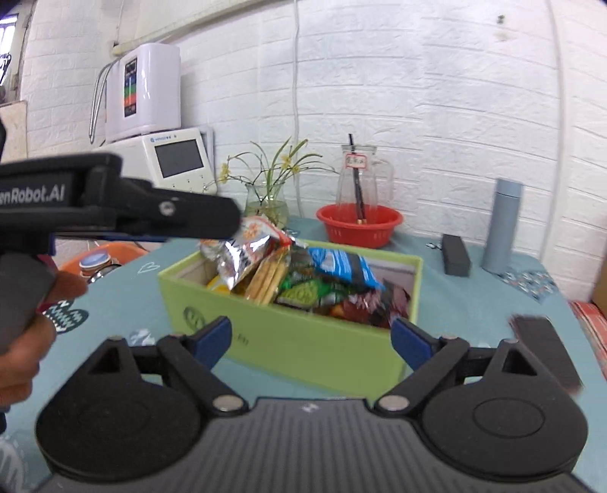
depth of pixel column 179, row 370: 2.5 inches
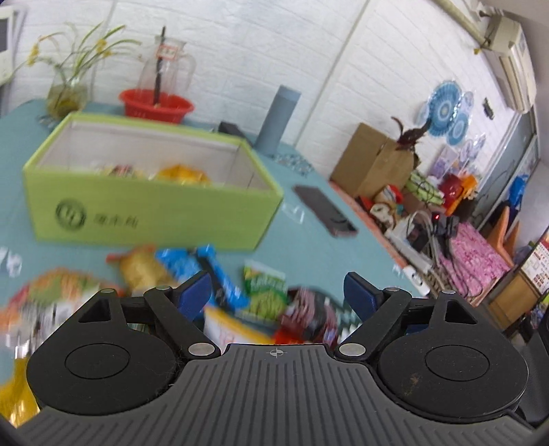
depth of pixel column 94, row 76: 18.1 inches
